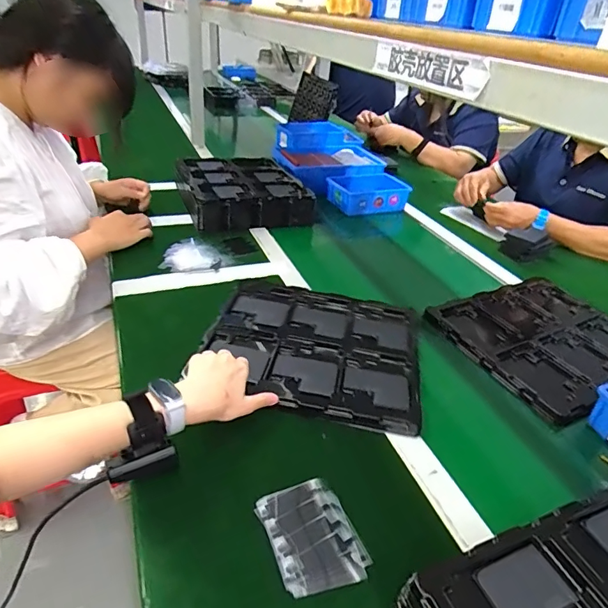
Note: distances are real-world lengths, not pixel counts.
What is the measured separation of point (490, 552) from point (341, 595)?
0.141 m

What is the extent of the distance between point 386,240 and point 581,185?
1.758 ft

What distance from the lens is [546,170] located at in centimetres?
132.7

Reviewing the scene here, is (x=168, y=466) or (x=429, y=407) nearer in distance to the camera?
(x=168, y=466)

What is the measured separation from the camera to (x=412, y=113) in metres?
1.941

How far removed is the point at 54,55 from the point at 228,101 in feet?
4.848

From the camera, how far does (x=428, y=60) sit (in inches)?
19.48

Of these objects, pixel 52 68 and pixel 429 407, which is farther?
pixel 52 68

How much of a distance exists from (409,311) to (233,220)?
0.480 metres

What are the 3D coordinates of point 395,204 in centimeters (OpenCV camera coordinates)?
(25.1, -27.3, 124.1)

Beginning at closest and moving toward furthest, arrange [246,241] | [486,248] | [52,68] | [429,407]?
[429,407] < [52,68] < [246,241] < [486,248]

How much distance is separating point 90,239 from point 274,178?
52.5cm

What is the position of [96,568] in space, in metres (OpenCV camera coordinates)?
(-0.507, 0.646, 1.110)

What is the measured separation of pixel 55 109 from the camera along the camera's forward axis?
34.22 inches

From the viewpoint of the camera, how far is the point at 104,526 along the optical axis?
3.842 feet

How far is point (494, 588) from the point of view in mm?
363

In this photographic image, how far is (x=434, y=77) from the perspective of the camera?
49.4cm

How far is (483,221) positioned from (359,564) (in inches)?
39.38

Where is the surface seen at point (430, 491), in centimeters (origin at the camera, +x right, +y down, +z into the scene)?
(14.5, 21.5, 52.1)

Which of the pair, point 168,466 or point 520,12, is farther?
point 520,12

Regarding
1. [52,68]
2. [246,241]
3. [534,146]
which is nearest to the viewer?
[52,68]

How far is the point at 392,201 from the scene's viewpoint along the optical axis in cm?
123.1

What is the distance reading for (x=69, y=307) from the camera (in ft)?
2.559
